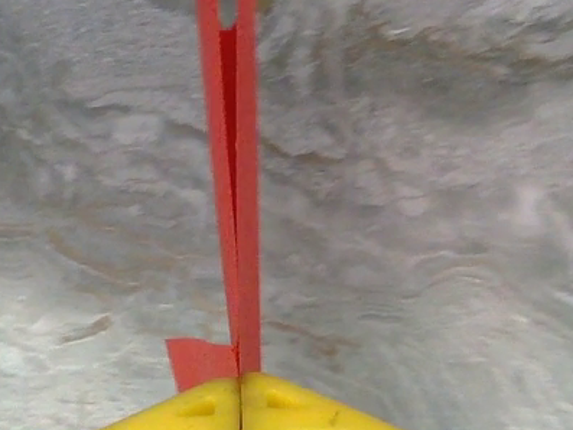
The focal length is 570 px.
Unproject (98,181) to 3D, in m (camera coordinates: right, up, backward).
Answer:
(-0.086, 0.015, -0.250)

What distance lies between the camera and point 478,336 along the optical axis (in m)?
0.232

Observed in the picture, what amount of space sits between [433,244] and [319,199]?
0.050 meters

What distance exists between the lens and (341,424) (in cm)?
7.5

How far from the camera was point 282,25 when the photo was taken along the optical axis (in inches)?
10.10

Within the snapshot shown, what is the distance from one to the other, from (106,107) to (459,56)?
0.526 ft

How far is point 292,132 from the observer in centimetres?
24.9

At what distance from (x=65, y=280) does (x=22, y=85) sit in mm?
98

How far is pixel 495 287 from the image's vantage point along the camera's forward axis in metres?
0.234

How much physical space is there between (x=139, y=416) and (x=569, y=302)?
0.203 metres

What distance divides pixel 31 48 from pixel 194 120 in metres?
0.092

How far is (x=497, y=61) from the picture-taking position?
9.78 inches

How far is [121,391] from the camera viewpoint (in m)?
0.236

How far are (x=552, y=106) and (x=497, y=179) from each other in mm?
39

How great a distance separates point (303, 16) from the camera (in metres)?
0.257

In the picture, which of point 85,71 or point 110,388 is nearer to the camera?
point 110,388

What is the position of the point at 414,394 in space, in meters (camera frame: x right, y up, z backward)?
(0.050, -0.071, -0.230)

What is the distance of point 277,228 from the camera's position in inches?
9.54

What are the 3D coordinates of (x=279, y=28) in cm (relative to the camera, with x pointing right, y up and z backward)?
(-0.4, 8.6, -25.6)
